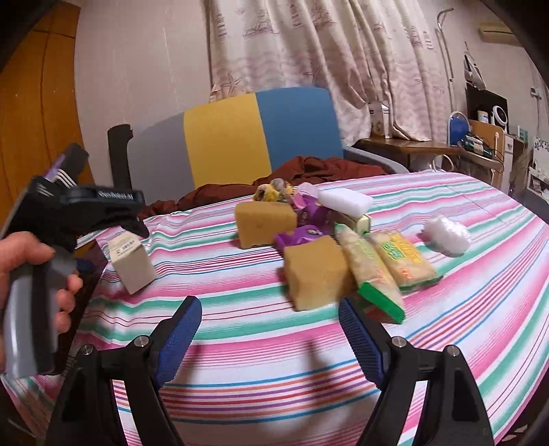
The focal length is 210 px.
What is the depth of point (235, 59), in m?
0.851
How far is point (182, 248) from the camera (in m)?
0.319
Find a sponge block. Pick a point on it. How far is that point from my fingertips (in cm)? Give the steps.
Where the fingertips would meet: pixel (271, 297), depth ≈ 12.9 cm
Sponge block: pixel (319, 276), depth ≈ 17.4 cm
Forward = object depth - fingertip depth = 17.4 - 12.9 = 4.5 cm
Right of the fingertips ≈ 4.1 cm
Down from the fingertips ≈ -0.5 cm
Distance = √(forward² + right² + down²) = √(4.5² + 4.1² + (-0.5)²) = 6.1 cm
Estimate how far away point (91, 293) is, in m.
0.246
